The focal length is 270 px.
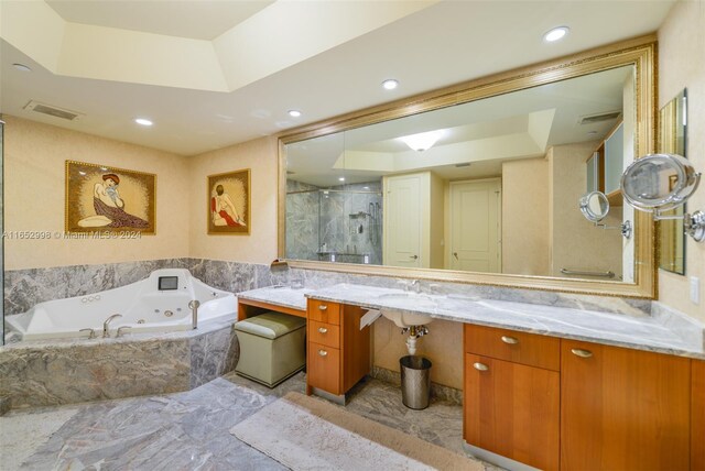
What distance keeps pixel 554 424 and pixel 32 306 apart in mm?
4493

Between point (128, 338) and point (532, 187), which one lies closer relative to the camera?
point (532, 187)

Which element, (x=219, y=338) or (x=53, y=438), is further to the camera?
(x=219, y=338)

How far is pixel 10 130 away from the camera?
106 inches

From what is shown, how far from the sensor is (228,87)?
2254 mm

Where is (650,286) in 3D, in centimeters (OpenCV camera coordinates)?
(172, 30, 159)

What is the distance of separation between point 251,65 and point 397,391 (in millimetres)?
2913

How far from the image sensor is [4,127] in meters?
2.67

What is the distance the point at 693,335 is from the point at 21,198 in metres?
5.14

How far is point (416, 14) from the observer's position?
1.45m

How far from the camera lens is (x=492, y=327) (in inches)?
62.1

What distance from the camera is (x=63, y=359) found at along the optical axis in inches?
85.6

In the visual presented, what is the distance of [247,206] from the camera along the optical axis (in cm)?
351

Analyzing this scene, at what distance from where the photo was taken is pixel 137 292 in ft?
11.1

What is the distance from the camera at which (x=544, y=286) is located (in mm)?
1880

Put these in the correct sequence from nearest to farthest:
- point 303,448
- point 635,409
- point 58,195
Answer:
point 635,409 → point 303,448 → point 58,195

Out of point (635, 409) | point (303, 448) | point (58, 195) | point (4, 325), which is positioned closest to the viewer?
point (635, 409)

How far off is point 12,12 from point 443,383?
3894 mm

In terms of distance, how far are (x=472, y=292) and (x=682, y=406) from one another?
1.10 meters

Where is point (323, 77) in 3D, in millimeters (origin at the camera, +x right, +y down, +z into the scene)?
(-217, -1175, 2041)

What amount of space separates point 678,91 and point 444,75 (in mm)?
1239

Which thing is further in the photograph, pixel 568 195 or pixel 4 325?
pixel 4 325

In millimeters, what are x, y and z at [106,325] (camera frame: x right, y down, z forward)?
(-2083, 759, 2322)
